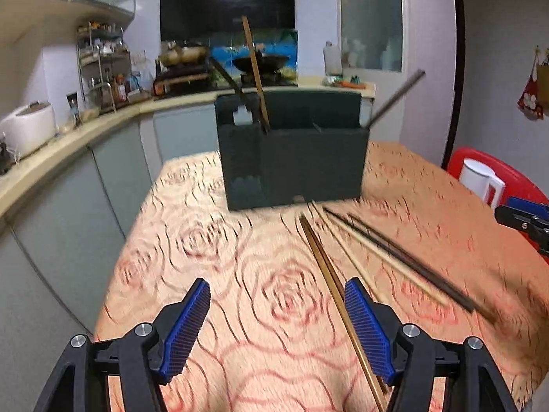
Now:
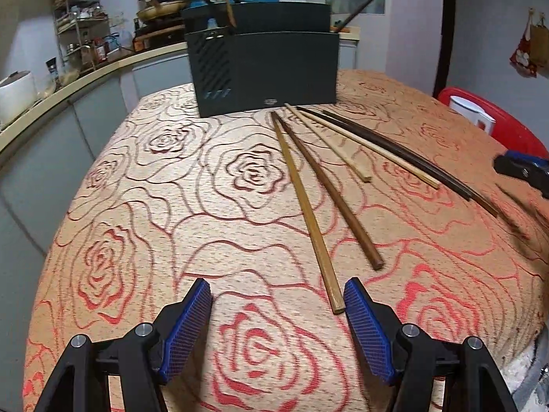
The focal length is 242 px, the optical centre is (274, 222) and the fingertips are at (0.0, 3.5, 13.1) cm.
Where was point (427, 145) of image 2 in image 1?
[441, 251]
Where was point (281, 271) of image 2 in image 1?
[315, 397]
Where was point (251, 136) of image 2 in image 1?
[283, 249]
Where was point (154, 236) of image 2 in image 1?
[206, 362]
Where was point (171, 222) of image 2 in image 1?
[219, 348]
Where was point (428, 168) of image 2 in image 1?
[440, 285]
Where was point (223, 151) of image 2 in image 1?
[257, 266]
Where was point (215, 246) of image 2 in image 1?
[262, 377]
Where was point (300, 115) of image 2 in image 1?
[327, 220]
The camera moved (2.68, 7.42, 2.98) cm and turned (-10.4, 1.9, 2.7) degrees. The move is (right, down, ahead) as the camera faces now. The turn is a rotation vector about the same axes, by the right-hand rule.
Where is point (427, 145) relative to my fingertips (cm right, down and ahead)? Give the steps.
Match in image 1: (441, 251)
Lens distortion: too large to triangulate
Depth by eye ≈ 24.4 cm
Right of the camera ≈ 18.8 cm
Down from the camera ≈ -9.4 cm
From the fingertips = (right, down, depth) − fingertips = (18.8, -9.4, 24.4) − (0.0, 3.5, 13.1) = (18.8, -12.9, 11.3) cm
If I closed now, would that point be between the fingertips? no
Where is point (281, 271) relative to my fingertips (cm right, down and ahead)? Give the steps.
Match in image 1: (315, 397)
Lens distortion: too large to triangulate
Depth by eye ≈ 13.7 cm
Right of the camera = (x − centre x) × depth ÷ focal length = (281 − 274) × 13.7 ÷ 242 = 0.4 cm
Down from the camera = (y − centre y) × depth ÷ focal length = (271 − 222) × 13.7 ÷ 242 = 2.8 cm
From the fingertips = (right, down, depth) − fingertips = (0.4, 2.8, 13.7) − (0.0, 3.5, 13.1) = (0.4, -0.7, 0.6) cm
If I closed now, would that point be between the fingertips? maybe
